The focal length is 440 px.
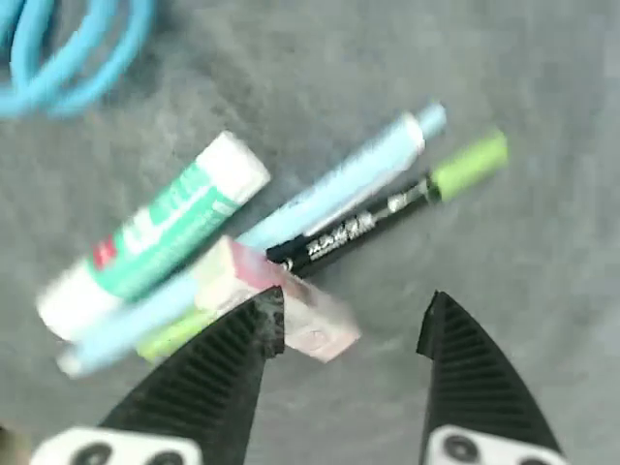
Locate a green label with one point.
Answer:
[155,238]

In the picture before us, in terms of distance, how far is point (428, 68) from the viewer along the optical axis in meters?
0.142

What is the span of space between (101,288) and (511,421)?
0.372 feet

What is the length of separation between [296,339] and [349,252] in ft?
0.120

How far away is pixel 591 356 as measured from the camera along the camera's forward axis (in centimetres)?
19.1

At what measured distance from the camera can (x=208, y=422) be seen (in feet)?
0.272

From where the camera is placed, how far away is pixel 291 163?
5.74 inches

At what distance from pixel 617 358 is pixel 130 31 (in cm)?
22.9

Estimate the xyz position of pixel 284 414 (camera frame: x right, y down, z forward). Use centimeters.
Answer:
(-0.8, 7.5, 17.6)

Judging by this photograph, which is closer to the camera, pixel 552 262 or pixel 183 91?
pixel 183 91

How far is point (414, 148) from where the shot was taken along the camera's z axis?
0.474 ft

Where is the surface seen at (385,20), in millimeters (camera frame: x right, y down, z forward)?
(25, -64, 136)

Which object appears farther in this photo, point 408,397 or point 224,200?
point 408,397

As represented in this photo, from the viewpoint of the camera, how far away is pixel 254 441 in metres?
0.178

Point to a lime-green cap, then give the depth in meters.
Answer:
(471, 167), 0.148 meters

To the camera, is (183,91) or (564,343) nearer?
(183,91)

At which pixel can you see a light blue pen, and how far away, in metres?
(339, 184), 0.144 metres

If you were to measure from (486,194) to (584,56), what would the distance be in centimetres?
5.5

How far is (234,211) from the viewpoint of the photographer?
0.136m

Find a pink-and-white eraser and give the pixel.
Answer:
[310,315]

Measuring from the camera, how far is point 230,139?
0.128 metres
